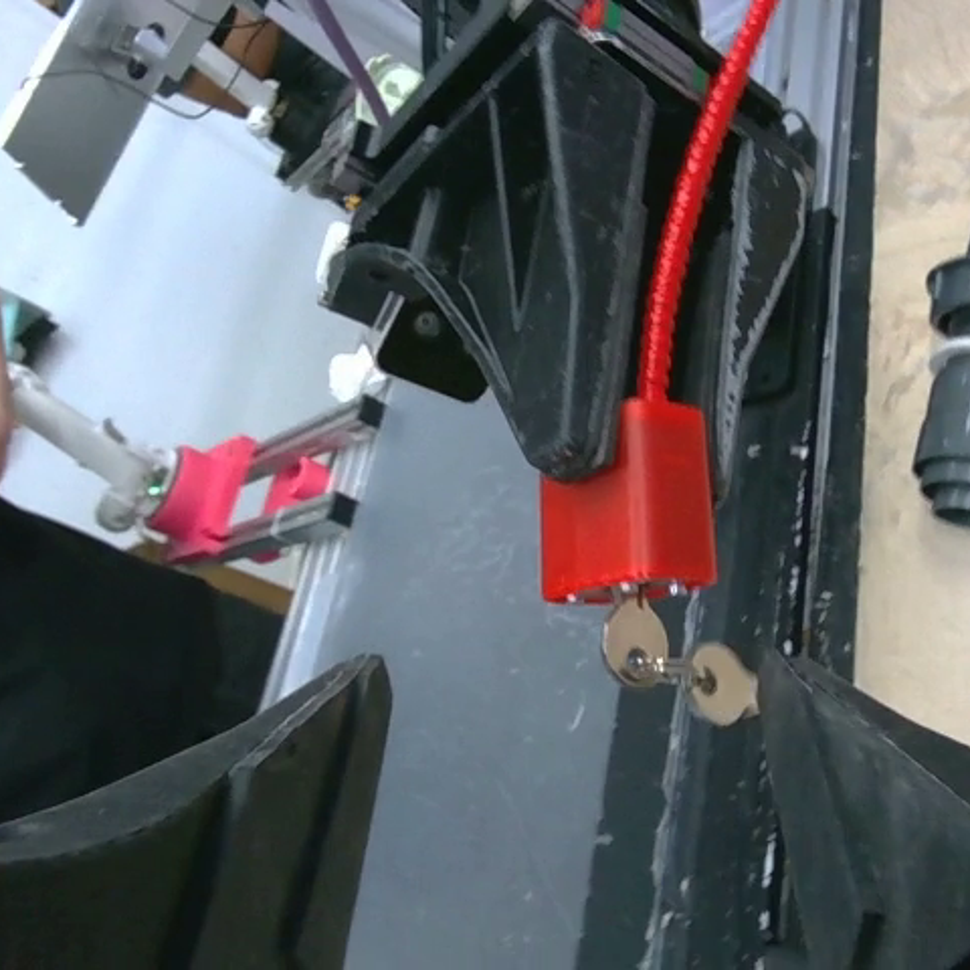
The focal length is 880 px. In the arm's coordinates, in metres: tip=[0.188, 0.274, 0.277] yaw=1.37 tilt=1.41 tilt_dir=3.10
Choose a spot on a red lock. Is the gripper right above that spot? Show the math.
Red lock: at (627, 520)
Spot straight below the gripper: (601, 660)
Offset right in the image ~ 0.017 m
Offset up in the image ~ 0.017 m
Image right, in the arm's axes = (cos(yaw), sin(yaw)) = (cos(1.37), sin(1.37)) = (0.199, 0.980)
Image up, in the arm's axes = (-sin(yaw), cos(yaw)) = (-0.980, 0.199)
Move = offset right * image right + offset up * image up = 0.017 * (0.199, 0.980) + 0.017 * (-0.980, 0.199) = (-0.013, 0.020) m
New position = tip + move = (0.188, 0.274) + (-0.013, 0.020) = (0.175, 0.294) m
Distance to move = sqrt((-0.013)**2 + 0.020**2) = 0.024 m
Lined up (within 0.02 m)? 0.024 >= 0.02, so no
